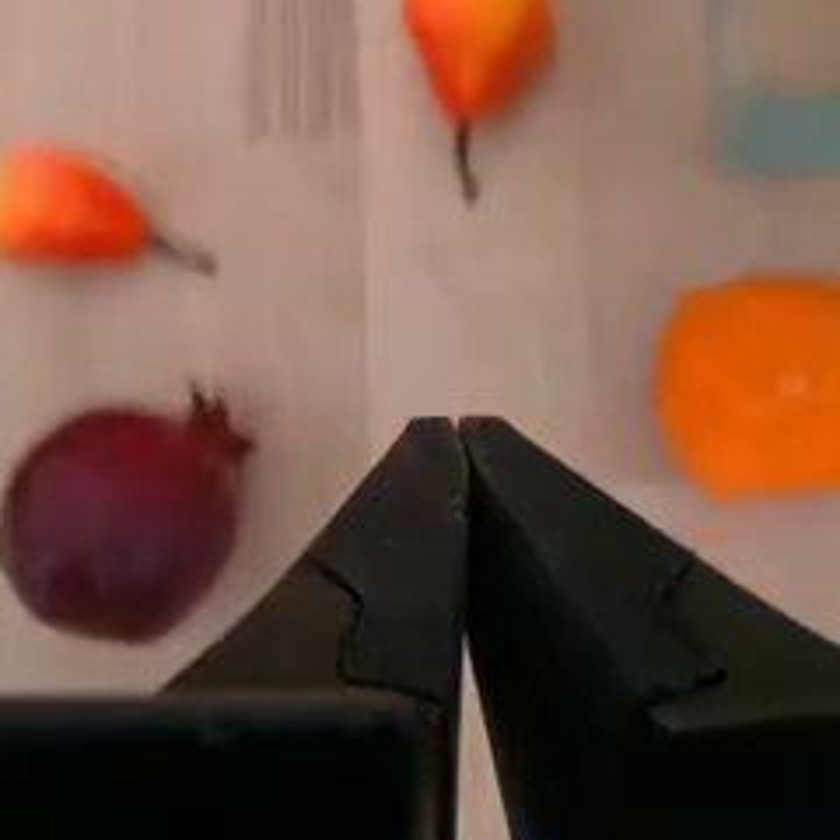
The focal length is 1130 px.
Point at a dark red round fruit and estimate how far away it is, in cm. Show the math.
Pixel: (120, 484)
Endpoints: (9, 490), (233, 530)
Apparent size = √((233 − 9)² + (530 − 490)²) = 228 px
Physical size ≈ 4.3 cm
Depth = focal length × physical size ÷ apparent size = 1130 × 4.3 ÷ 228 = 21.3 cm
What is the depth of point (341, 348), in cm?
23.9
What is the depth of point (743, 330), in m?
0.191
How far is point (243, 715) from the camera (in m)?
0.034
